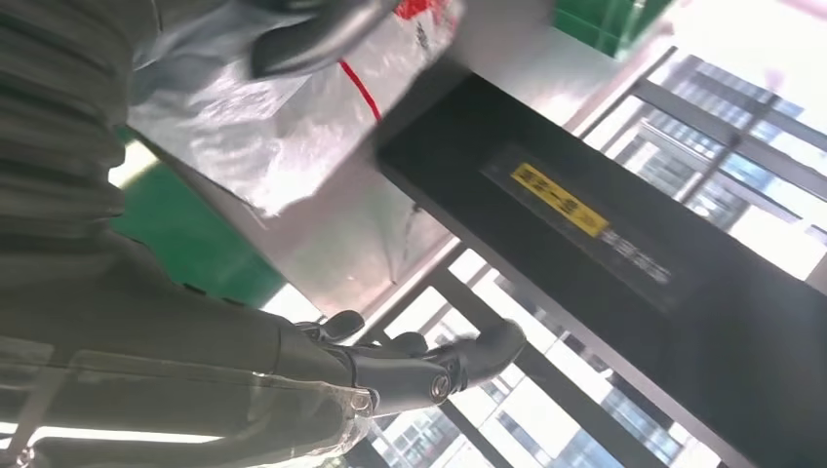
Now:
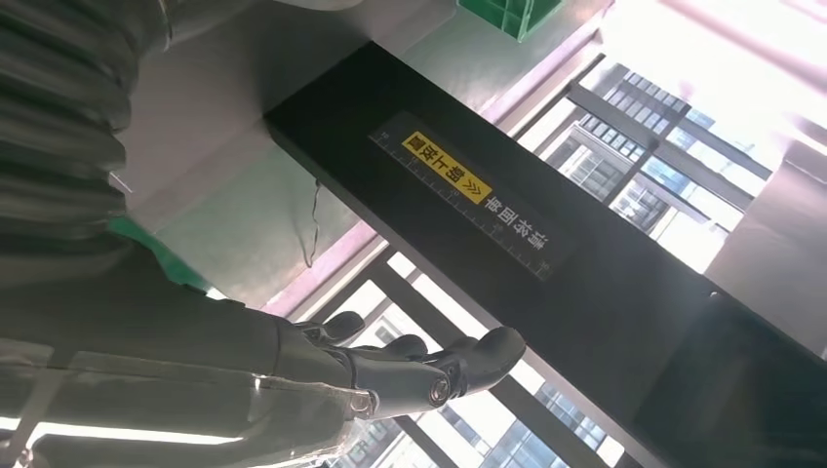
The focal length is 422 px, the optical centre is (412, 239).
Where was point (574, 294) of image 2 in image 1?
[704, 331]
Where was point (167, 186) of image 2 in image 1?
[292, 222]
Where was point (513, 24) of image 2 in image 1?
[610, 44]
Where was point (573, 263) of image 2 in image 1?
[700, 298]
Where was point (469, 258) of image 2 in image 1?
[589, 293]
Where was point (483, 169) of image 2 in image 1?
[597, 200]
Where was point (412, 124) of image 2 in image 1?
[520, 156]
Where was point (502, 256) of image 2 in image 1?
[624, 291]
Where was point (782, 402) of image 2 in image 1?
out of view
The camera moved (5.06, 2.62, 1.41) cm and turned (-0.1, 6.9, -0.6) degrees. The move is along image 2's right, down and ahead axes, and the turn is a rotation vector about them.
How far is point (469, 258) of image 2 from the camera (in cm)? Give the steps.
In image 1: (589, 293)
Lens distortion: small
With the camera's turn undone = (589, 293) rotated by (0.1, -6.9, 0.6) degrees = (531, 292)
Disparity in x = 531 - 469 = 62 px
Pixels from centre = 531 - 412 = 119 px
Depth = (focal length * move right - pixels from centre * move ahead) / disparity = (422 * 5.06 - 119 * 1.41) / 62 = (2135.32 - 167.79) / 62 = 1967.53 / 62 = 31.7 cm
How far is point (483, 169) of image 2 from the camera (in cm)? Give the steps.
In image 1: (597, 200)
Lens distortion: small
With the camera's turn undone = (597, 200) rotated by (0.1, -6.9, 0.6) degrees = (540, 203)
Disparity in x = 540 - 483 = 57 px
Pixels from centre = 540 - 412 = 128 px
Depth = (focal length * move right - pixels from centre * move ahead) / disparity = (422 * 5.06 - 128 * 1.41) / 57 = (2135.32 - 180.48) / 57 = 1954.84 / 57 = 34.3 cm
